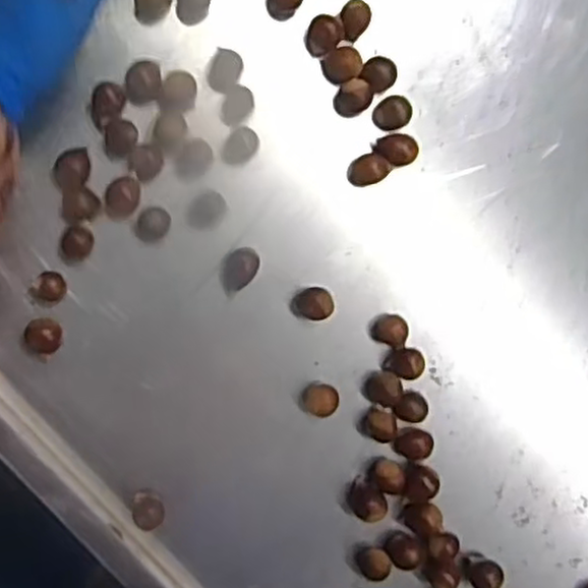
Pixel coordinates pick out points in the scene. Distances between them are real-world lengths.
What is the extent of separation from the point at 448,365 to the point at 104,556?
25.8 cm

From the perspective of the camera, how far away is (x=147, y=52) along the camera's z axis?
0.454 metres

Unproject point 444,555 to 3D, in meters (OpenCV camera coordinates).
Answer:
(0.099, 0.174, 0.495)

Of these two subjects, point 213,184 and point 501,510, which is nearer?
point 213,184

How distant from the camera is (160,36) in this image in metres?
0.456

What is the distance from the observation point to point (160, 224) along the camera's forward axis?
44.6 cm

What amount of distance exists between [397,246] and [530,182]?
0.102 metres

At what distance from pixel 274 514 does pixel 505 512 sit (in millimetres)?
163

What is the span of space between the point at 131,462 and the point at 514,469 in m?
0.264

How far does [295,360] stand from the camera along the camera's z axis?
1.592ft

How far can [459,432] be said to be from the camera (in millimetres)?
505

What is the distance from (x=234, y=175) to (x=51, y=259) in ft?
0.427

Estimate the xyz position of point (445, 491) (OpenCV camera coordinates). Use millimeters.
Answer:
(102, 135, 506)

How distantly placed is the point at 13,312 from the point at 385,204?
9.95 inches

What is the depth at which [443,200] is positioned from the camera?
489mm

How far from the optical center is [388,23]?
482mm

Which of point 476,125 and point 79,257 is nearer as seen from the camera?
point 79,257

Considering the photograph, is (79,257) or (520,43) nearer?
(79,257)

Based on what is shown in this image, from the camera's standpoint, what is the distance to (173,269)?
0.470m

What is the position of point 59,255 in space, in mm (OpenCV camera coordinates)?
(-151, -25, 453)

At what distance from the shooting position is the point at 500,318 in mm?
507
